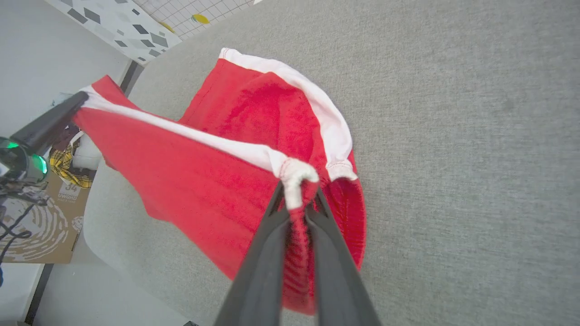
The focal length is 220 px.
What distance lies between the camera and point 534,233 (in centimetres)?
11.7

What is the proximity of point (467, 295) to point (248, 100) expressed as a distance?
0.238 m

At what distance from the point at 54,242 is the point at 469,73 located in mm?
1851

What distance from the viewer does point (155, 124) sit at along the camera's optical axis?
0.194 metres

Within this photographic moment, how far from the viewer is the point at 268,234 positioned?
0.233 ft

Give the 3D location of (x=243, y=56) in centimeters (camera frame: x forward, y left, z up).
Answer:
(29.0, 6.1, 13.7)

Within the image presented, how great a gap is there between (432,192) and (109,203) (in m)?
0.512

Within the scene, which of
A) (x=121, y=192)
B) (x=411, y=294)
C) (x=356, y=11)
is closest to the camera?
(x=411, y=294)

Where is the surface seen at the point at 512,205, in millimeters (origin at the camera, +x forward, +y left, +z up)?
(125, -129, -25)

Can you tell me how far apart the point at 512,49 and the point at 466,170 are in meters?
0.092

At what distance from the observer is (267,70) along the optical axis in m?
0.249

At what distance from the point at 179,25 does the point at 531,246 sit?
1407 mm

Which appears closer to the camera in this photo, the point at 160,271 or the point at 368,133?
the point at 368,133

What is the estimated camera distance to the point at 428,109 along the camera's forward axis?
0.163 m

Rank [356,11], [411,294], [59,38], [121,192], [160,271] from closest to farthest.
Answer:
1. [411,294]
2. [356,11]
3. [160,271]
4. [121,192]
5. [59,38]

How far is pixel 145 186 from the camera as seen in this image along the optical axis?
0.644ft

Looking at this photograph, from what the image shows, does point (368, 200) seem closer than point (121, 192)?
Yes

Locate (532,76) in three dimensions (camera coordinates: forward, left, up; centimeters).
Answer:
(13.7, -15.6, 5.5)

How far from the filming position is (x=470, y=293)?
12.6 centimetres

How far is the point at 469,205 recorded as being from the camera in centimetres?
13.6

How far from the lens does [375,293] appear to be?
15.2 centimetres

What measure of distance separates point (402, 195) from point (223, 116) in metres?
0.198

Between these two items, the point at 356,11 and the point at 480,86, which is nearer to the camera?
the point at 480,86
